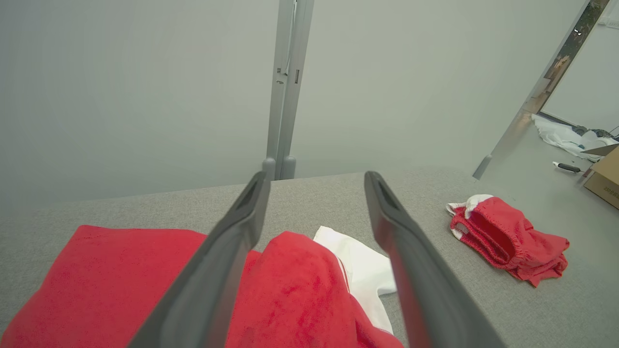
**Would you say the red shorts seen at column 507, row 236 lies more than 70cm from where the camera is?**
Nope

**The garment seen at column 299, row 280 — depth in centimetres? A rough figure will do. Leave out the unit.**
21

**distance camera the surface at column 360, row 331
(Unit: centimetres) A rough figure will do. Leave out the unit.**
21

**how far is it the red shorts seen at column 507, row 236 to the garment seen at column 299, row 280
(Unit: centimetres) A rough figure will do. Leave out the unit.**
32

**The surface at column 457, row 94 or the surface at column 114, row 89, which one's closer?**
surface at column 114, row 89

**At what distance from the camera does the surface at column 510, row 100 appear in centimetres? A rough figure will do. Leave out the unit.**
92

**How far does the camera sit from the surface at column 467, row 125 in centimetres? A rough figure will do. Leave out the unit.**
93

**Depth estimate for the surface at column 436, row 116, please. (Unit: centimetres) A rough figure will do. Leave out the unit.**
86

